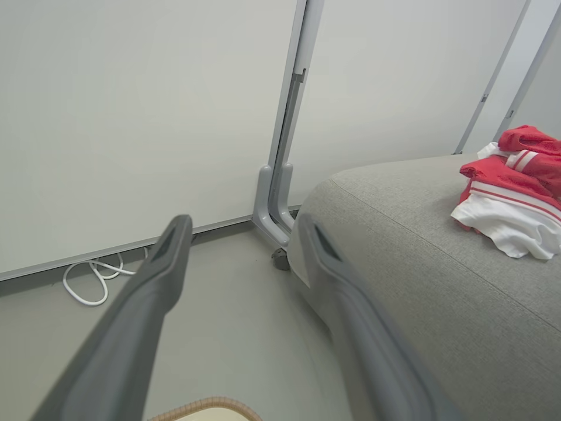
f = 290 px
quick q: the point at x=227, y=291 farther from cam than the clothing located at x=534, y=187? Yep.
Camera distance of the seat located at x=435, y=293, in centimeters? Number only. 39.9
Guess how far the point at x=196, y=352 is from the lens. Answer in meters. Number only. 0.561
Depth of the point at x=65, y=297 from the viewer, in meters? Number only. 0.594
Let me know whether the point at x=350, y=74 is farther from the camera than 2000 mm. Nope.
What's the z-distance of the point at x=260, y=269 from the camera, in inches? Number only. 31.5
